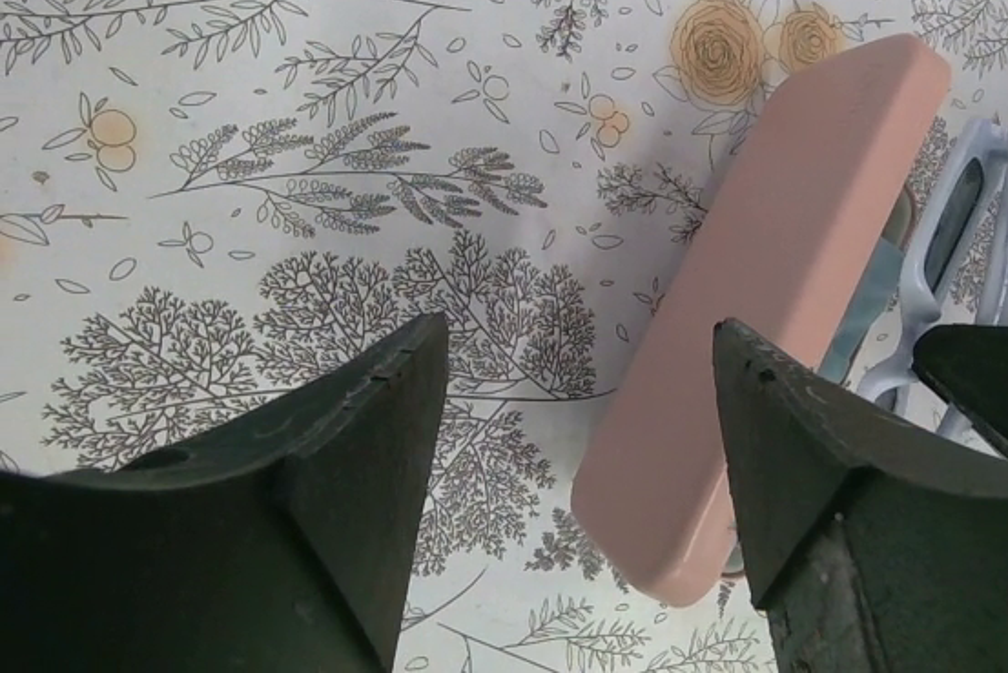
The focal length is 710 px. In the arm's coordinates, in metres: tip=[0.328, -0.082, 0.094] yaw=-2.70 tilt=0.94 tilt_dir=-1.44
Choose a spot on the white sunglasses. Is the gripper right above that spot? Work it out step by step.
White sunglasses: at (957, 236)
Where the gripper would land: (477, 303)
Gap right in the picture ≈ 0.136 m
Gap up in the picture ≈ 0.023 m
Picture right, in the arm's axes = (cos(yaw), sin(yaw)) = (cos(-2.70), sin(-2.70)) = (-0.904, -0.427)
Picture up, in the arm's axes = (-sin(yaw), cos(yaw)) = (0.427, -0.904)
Move = gap right × picture right + gap up × picture up = 0.136 × (-0.904, -0.427) + 0.023 × (0.427, -0.904) = (-0.113, -0.079) m
Target = tip + move = (0.328, -0.082) + (-0.113, -0.079) = (0.215, -0.161) m
Length of the move = √((-0.113)² + (-0.079)²) = 0.138 m
Lined up (within 0.02 m)? 0.138 ≥ 0.02, so no
